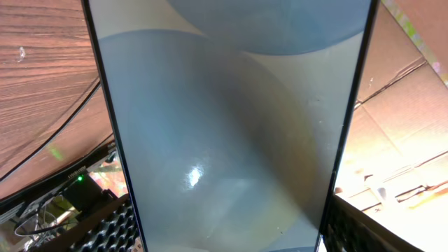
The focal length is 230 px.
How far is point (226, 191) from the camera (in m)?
0.09
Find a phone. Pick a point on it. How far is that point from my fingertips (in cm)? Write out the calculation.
Where the fingertips would meet: at (222, 206), depth ≈ 9.5 cm
Phone: at (231, 73), depth ≈ 6.7 cm
Ahead = object depth - fingertip depth = 6.7 - 9.5 = -2.8 cm
Right of the fingertips ≈ 0.3 cm
Down from the fingertips ≈ -4.9 cm
Distance = sqrt(ahead^2 + right^2 + down^2) = sqrt((-2.8)^2 + 0.3^2 + (-4.9)^2) = 5.7 cm
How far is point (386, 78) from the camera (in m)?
0.76
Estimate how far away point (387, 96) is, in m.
0.78
